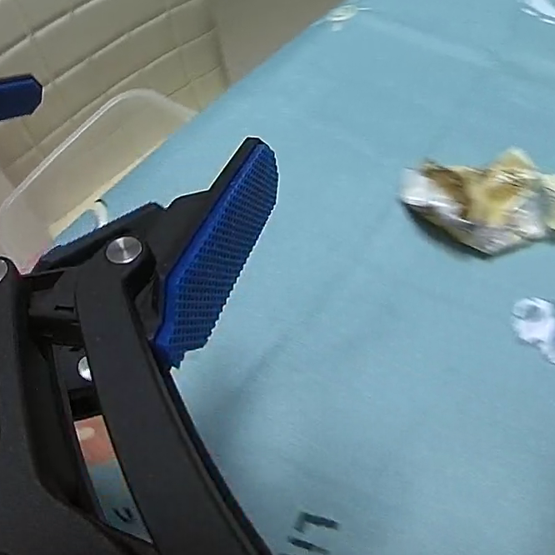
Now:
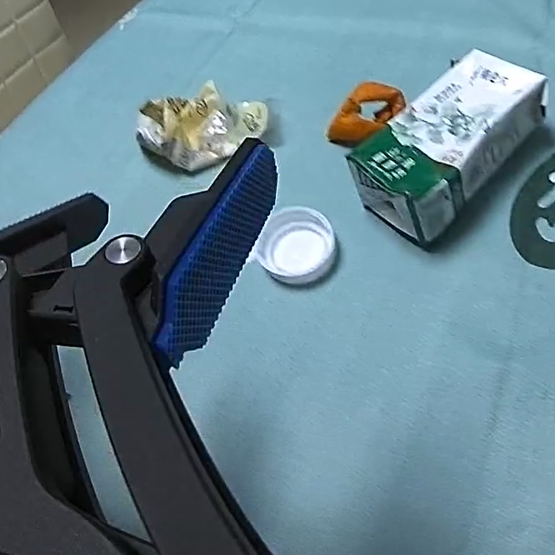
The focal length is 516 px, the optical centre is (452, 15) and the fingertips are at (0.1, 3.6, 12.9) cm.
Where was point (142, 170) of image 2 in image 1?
[414, 241]
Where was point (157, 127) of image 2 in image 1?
[445, 196]
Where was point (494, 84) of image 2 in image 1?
out of view
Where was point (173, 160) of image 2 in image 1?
[468, 240]
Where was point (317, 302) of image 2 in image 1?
out of view
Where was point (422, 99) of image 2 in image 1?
out of view
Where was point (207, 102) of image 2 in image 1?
[521, 179]
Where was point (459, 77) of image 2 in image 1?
out of view
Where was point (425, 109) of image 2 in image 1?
out of view
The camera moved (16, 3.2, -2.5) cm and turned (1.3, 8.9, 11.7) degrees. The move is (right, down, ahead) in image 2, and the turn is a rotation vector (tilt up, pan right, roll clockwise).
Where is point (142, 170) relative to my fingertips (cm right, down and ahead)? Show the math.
Same point in image 1: (414, 241)
Lens distortion: too large to triangulate
Depth by eye ≈ 26.8 cm
Right of the camera ≈ -19.3 cm
Down from the camera ≈ 9.7 cm
From the fingertips = (right, down, depth) - fingertips = (-19.3, 9.7, 26.8) - (0.1, 3.6, 12.9) = (-19.4, 6.1, 13.9) cm
Would the fingertips close on that exact spot? no
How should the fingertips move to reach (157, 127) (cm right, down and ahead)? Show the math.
Same point in image 1: (445, 196)
Lens distortion: too large to triangulate
Depth by eye ≈ 26.5 cm
Right of the camera ≈ -17.6 cm
Down from the camera ≈ 6.7 cm
From the fingertips = (right, down, depth) - fingertips = (-17.6, 6.7, 26.5) - (0.1, 3.6, 12.9) = (-17.7, 3.1, 13.6) cm
Would the fingertips close on that exact spot? no
